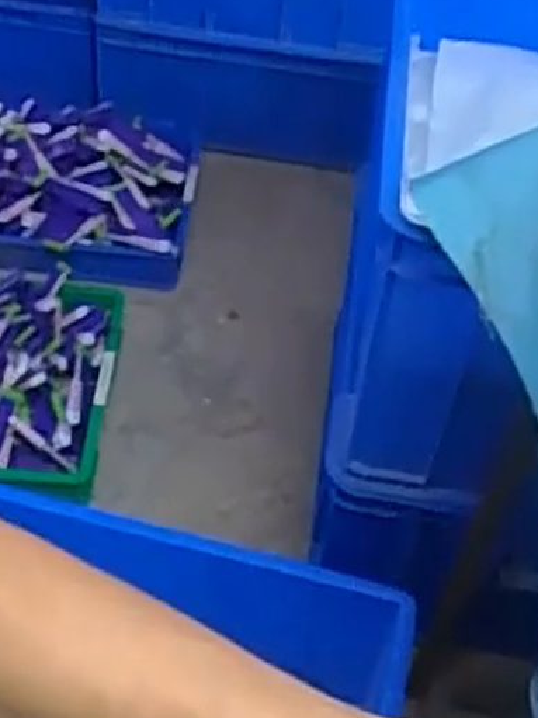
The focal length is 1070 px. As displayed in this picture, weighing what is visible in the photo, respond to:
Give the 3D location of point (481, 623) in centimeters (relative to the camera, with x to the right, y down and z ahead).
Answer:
(22.2, 27.8, 114.6)

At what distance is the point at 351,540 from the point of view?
3.738 ft

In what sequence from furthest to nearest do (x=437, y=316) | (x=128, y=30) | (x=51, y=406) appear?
(x=128, y=30)
(x=51, y=406)
(x=437, y=316)

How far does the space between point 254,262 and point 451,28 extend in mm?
516

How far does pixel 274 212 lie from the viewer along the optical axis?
1.80 m

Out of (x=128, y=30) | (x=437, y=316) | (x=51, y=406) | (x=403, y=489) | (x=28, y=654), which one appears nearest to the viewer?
(x=28, y=654)

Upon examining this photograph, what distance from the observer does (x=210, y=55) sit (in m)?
1.76

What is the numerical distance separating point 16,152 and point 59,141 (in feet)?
0.24

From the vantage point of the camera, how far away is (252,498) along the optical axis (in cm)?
139.7

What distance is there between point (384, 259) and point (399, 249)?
0.03 m

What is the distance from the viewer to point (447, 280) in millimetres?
887

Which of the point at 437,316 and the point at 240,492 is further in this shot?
the point at 240,492

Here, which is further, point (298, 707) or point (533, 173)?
point (533, 173)

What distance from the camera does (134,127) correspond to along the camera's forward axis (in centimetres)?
167.5

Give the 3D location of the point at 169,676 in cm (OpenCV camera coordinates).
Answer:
(-3.3, 10.6, 35.7)

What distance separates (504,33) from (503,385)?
564mm

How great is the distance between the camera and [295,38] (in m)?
1.69

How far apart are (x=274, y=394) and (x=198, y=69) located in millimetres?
605

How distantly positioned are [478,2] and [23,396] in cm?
74.1

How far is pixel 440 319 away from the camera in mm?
930

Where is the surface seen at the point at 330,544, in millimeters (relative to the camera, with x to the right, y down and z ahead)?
(65, 198, 1152)

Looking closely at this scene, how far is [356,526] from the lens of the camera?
112.7cm

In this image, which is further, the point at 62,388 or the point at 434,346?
the point at 62,388
